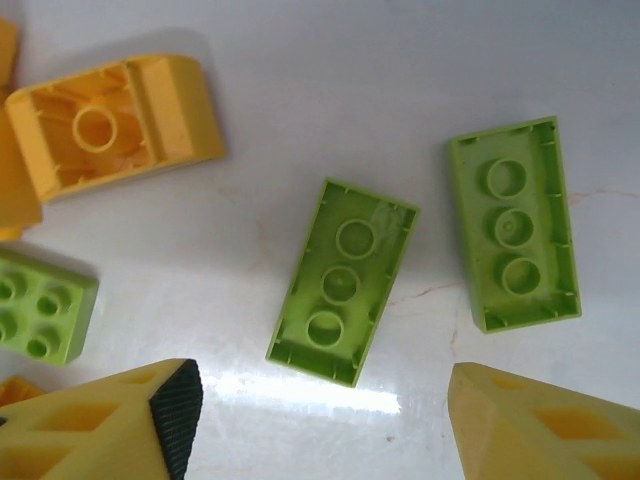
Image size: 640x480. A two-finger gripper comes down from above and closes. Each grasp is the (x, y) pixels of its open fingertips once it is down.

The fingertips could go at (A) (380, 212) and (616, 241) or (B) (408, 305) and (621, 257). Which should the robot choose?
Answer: B

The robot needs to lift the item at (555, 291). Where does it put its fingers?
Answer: [[483, 106], [512, 339]]

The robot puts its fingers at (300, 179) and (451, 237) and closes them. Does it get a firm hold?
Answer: No

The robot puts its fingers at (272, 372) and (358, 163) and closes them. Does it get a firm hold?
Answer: Yes

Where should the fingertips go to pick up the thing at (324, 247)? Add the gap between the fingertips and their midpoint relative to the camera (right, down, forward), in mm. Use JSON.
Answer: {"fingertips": [[264, 256], [414, 307]], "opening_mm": 55, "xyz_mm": [8, 15, 137]}

